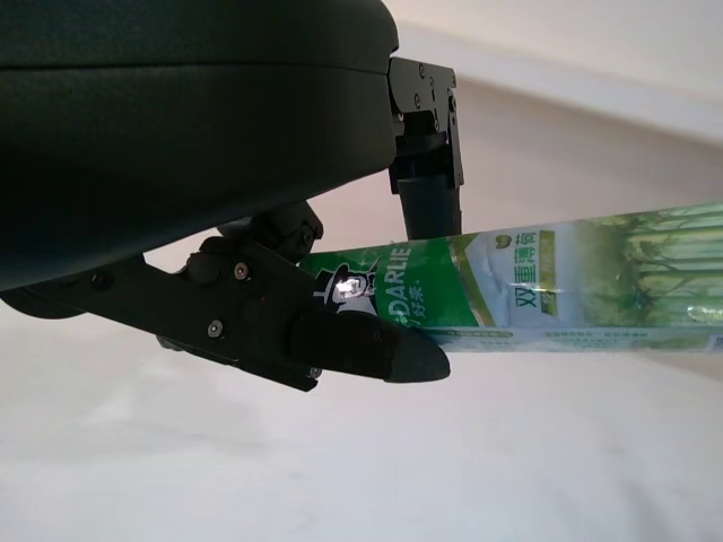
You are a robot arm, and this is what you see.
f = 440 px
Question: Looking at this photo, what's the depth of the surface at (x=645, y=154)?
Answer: 551 mm

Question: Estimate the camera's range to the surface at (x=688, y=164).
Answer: 547 mm

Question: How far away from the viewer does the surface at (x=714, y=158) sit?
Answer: 543 mm

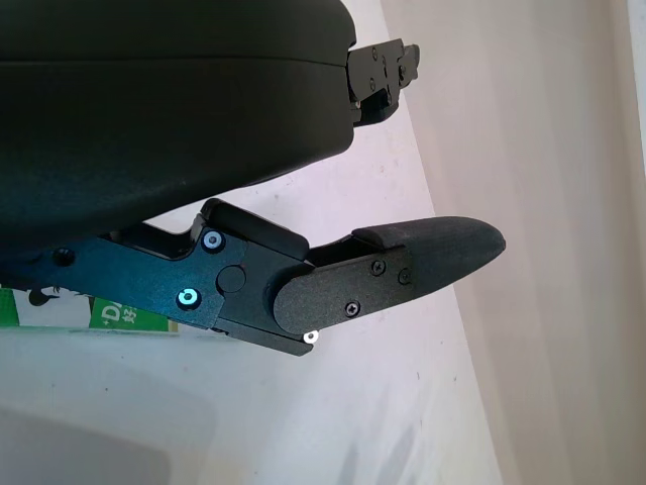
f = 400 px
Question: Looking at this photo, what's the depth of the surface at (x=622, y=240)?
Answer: 511 mm

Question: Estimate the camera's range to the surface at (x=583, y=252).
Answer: 535 mm

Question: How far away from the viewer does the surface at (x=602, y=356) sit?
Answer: 573 mm

